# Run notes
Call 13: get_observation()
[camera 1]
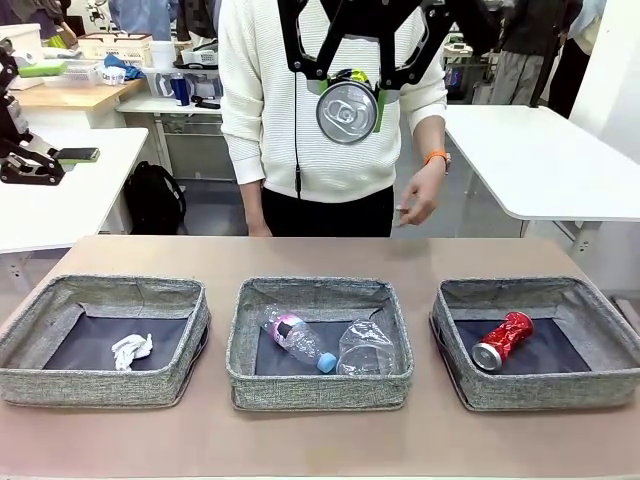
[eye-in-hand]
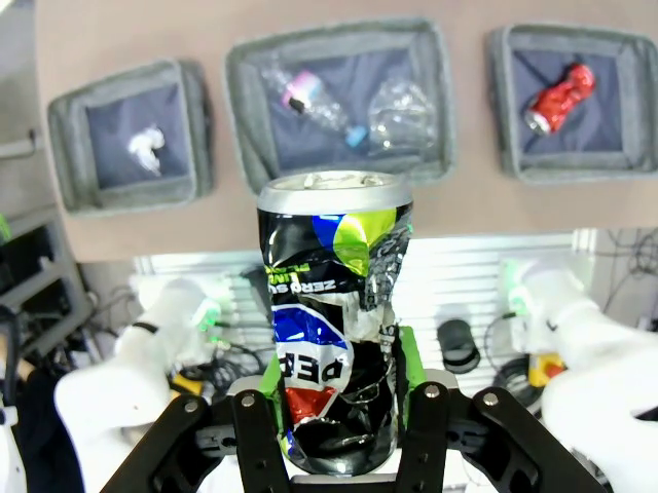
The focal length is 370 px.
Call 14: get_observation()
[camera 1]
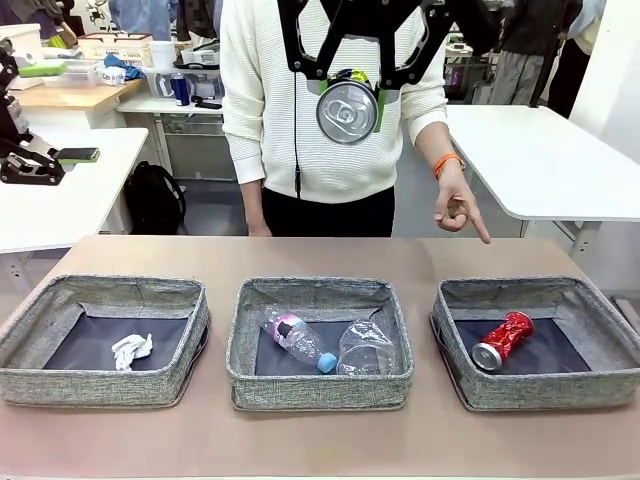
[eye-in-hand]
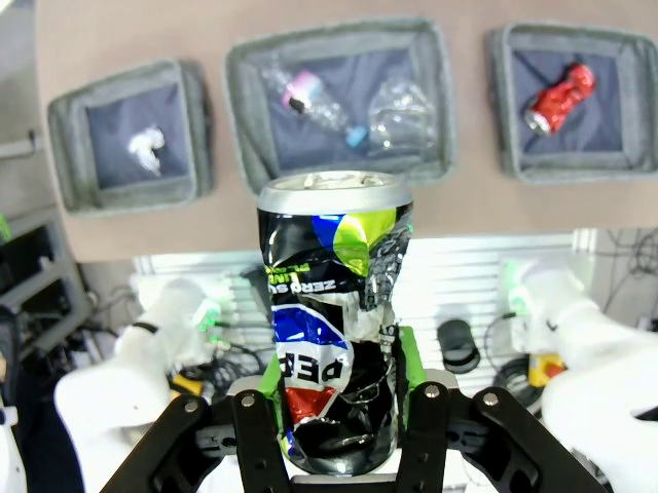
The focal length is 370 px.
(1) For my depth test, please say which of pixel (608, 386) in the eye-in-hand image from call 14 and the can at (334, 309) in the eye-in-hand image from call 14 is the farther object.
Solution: Pixel (608, 386) in the eye-in-hand image from call 14 is further.
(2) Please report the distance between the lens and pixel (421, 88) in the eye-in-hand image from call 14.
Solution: Estimated at 0.486 m.
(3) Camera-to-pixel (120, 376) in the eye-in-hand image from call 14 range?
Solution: About 0.481 m.
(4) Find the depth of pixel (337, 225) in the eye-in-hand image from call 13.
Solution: Close to 0.100 m.
